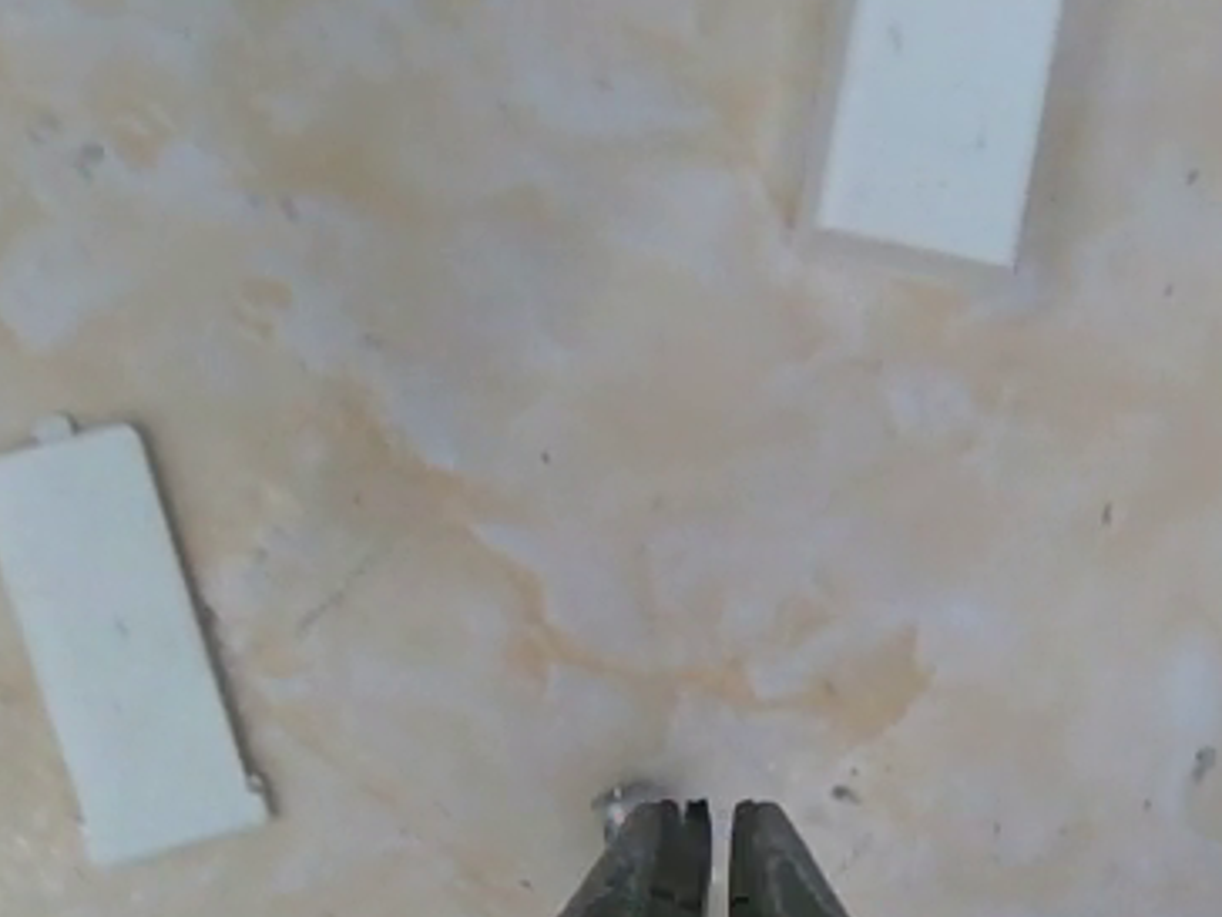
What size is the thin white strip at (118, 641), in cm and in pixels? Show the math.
Physical size ≈ 6.1 cm
Endpoints: (57, 441), (181, 846)
Apparent size = √((181 − 57)² + (846 − 441)²) = 424 px
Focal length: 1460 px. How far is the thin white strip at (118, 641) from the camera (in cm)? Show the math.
Depth = focal length × physical size / apparent size = 1460 × 6.1 / 424 = 21.0 cm
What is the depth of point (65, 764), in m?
0.213
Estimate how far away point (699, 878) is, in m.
0.120
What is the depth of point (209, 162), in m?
0.208
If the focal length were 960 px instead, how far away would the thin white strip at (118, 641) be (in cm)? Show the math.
Depth = focal length × physical size / apparent size = 960 × 6.1 / 424 = 13.8 cm
